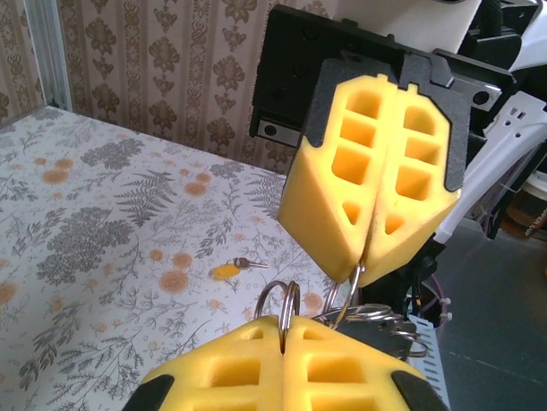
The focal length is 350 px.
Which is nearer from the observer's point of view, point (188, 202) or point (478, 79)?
point (478, 79)

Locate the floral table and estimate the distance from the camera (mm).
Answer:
[93,197], 581 mm

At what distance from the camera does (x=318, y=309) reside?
1.654ft

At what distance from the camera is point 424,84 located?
4.73 inches

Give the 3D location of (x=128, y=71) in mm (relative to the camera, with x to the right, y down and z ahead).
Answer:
(-318, -295, 762)

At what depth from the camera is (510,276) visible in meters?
0.654

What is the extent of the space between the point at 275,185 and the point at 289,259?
0.657ft

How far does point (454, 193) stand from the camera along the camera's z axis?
0.102m

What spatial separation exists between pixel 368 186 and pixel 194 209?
1.768 ft

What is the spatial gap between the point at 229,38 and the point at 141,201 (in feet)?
1.166

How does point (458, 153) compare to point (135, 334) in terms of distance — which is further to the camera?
point (135, 334)

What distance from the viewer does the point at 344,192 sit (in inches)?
3.78

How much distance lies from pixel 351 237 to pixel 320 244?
12 millimetres

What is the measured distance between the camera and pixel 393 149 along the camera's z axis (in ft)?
0.345

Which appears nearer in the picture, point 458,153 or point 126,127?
point 458,153

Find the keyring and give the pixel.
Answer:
(281, 306)

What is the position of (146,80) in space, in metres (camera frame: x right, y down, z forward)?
(-0.280, -0.276, 0.766)

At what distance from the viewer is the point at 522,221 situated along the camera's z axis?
735 millimetres

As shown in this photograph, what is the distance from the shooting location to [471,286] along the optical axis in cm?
61.2
